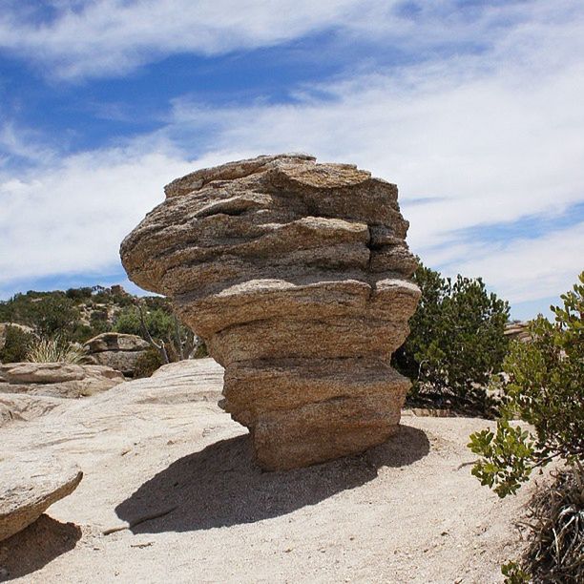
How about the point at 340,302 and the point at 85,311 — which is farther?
the point at 85,311

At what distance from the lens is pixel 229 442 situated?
1093 centimetres

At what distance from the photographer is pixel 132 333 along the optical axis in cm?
4297

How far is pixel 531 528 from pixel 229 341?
4970 mm

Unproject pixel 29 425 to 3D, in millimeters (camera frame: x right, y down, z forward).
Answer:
(-5444, 2757, 15219)

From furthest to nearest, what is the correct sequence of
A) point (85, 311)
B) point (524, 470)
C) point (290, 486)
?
point (85, 311) → point (290, 486) → point (524, 470)

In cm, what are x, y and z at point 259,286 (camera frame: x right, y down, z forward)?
(-41, -6, 907)

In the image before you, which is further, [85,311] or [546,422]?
[85,311]

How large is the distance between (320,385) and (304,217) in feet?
7.27

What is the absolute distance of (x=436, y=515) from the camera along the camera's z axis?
6930 mm

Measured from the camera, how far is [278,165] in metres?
9.90

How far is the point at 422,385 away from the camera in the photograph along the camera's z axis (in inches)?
566

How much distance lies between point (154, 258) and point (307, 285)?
83.4 inches

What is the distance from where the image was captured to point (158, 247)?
9.64m

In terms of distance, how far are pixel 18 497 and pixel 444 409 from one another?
851 cm

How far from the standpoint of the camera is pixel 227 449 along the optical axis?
10625 mm

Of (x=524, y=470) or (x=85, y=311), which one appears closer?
(x=524, y=470)

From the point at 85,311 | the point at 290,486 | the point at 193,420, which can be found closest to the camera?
the point at 290,486

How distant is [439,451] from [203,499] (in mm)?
3106

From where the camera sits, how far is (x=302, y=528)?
780cm

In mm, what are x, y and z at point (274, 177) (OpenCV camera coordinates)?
(-233, -1506, 9703)

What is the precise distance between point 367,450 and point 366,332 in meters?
1.54

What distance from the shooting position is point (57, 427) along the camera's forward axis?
14.5 meters
